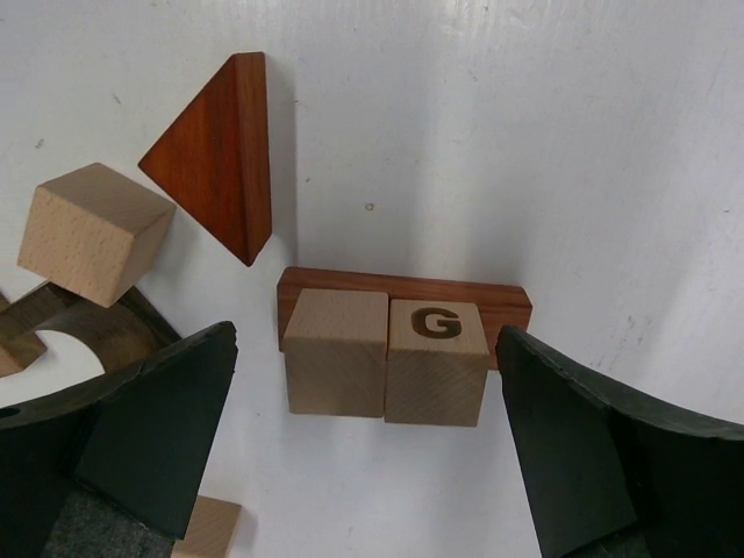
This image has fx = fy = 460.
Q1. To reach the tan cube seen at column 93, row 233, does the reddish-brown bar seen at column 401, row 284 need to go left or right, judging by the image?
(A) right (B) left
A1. (B)

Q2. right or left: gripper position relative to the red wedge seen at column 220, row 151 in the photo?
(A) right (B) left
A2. (A)

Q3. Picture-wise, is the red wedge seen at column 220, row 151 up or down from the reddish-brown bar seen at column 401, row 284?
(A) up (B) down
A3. (A)

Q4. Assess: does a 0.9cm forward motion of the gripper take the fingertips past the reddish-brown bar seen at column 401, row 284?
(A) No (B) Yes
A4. (A)

